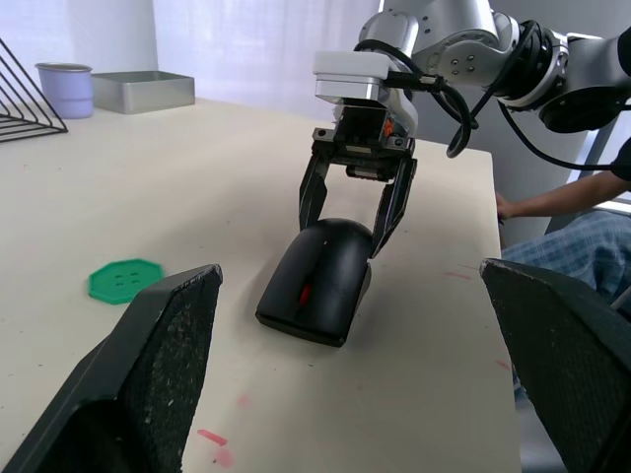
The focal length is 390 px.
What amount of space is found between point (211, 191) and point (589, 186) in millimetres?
919

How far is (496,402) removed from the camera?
20.8 centimetres

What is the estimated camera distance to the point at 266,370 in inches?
8.27

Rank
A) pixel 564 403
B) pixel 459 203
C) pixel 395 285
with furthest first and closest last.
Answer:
1. pixel 459 203
2. pixel 395 285
3. pixel 564 403

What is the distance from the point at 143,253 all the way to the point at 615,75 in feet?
1.312

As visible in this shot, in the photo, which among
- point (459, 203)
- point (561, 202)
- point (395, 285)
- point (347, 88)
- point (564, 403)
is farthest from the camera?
point (561, 202)

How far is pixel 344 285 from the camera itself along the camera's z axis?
0.818 feet

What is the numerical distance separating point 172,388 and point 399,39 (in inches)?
10.68

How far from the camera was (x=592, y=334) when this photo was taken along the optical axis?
0.208 feet

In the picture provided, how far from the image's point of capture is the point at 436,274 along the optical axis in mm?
321

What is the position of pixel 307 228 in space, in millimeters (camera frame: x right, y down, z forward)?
(-6, -6, 294)

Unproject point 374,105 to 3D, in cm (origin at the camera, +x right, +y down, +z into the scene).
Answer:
(3.8, -8.5, 25.4)

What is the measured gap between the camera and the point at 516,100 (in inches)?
13.43

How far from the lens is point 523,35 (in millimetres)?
301

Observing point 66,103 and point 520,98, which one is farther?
point 66,103

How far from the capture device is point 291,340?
233 millimetres

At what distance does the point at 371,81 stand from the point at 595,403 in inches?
7.96

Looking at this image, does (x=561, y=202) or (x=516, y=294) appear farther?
(x=561, y=202)

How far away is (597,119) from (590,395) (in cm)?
36.2

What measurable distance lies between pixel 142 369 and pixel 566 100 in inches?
15.18

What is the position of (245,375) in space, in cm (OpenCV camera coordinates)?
(-3.7, 7.4, 20.4)

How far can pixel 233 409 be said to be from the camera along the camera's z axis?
0.608ft
